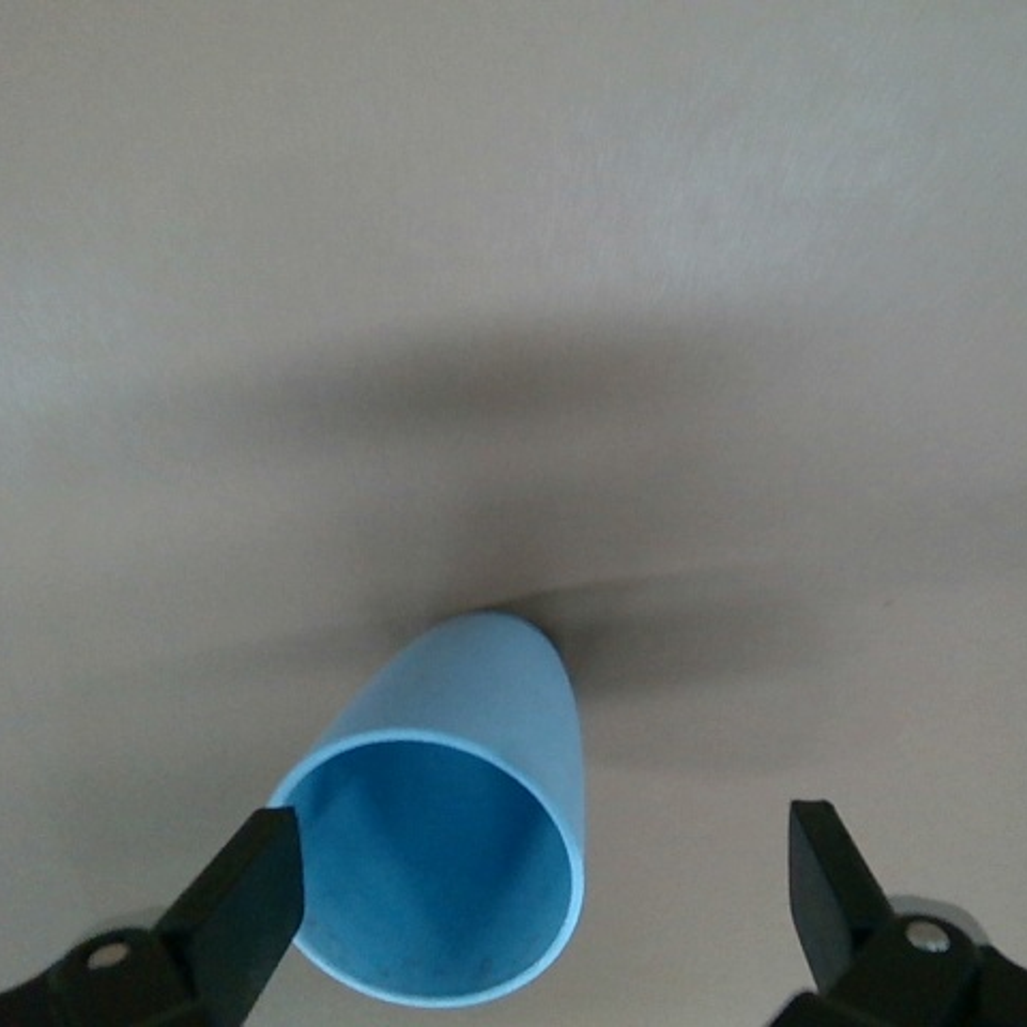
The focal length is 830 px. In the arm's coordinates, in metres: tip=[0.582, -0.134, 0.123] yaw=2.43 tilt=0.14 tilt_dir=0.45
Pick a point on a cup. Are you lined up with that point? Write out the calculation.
Cup: pixel (396, 899)
Going straight down, the gripper lands at: (586, 596)
Offset right in the image: about -0.050 m
Offset up in the image: about -0.062 m
Image right, in the arm's axes = (cos(yaw), sin(yaw)) = (cos(2.43), sin(2.43)) = (-0.757, 0.653)
Image up, in the arm's axes = (-sin(yaw), cos(yaw)) = (-0.653, -0.757)
Move = offset right * image right + offset up * image up = -0.050 * (-0.757, 0.653) + (-0.062) * (-0.653, -0.757) = (0.078, 0.014) m
New position = tip + move = (0.582, -0.134) + (0.078, 0.014) = (0.660, -0.120) m
Length of the move = sqrt(0.078^2 + 0.014^2) = 0.079 m
Lined up (within 0.02 m)? 0.079 >= 0.02, so no
